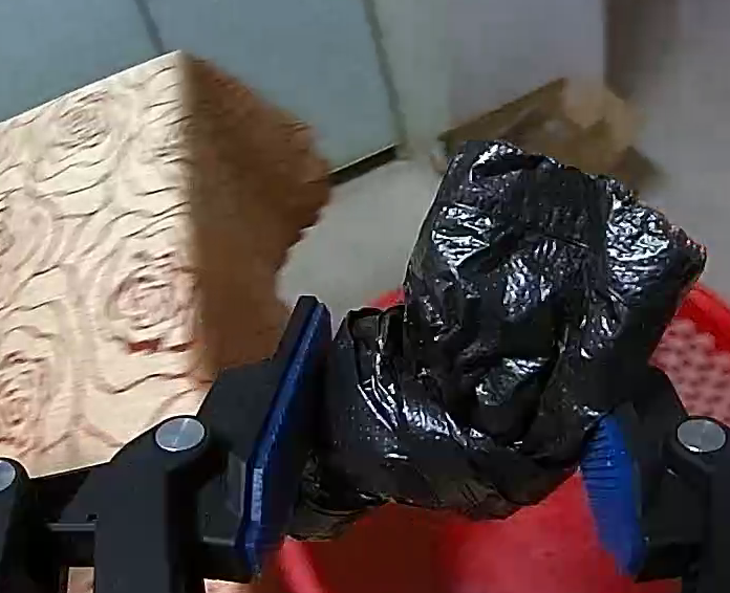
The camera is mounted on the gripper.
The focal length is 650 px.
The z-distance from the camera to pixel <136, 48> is 0.987 meters.
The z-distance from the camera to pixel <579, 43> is 0.976 meters.
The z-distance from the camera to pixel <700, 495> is 0.069 meters.
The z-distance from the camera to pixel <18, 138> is 0.476 meters.
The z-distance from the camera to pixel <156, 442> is 0.081 meters.
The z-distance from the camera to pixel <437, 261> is 0.093 meters.
